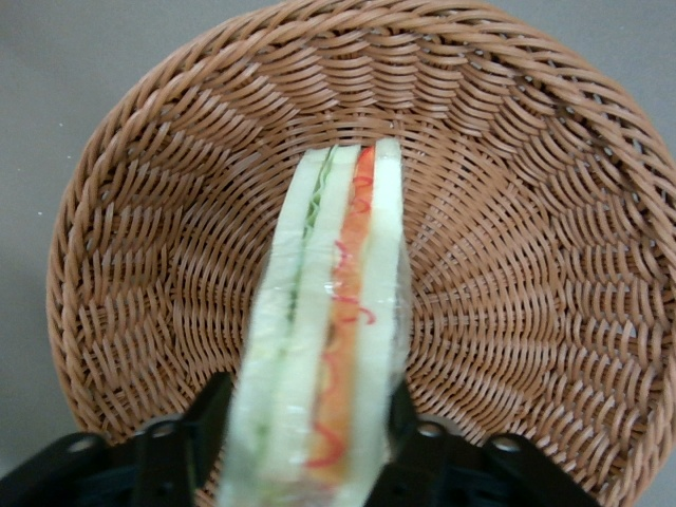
(1) Given the sandwich at pixel (333, 318) and the point at (147, 321), return the one closer to the camera.
Solution: Looks like the sandwich at pixel (333, 318).
(2) Checking: how far is the woven basket at pixel (506, 212) from my camera right now?
Solution: 20.8 cm.
(3) Find the depth of the point at (650, 449).
Solution: It's 17.9 cm away.
(4) From this vantage point, how far off is the point at (35, 286)?
Solution: Depth: 24.8 cm.
(5) Which of the point at (394, 86) and the point at (557, 451) is at the front, depth-wise?
Solution: Going with the point at (394, 86).
(6) How much distance separates the camera from the point at (169, 281)?
Solution: 22.8 cm or so.
(7) What is the distance between the camera and the point at (489, 387)?
Solution: Around 22.9 cm.
(8) Please give distance of the point at (169, 281) from the woven basket at pixel (506, 212).
Solution: Roughly 18.5 cm in a straight line.
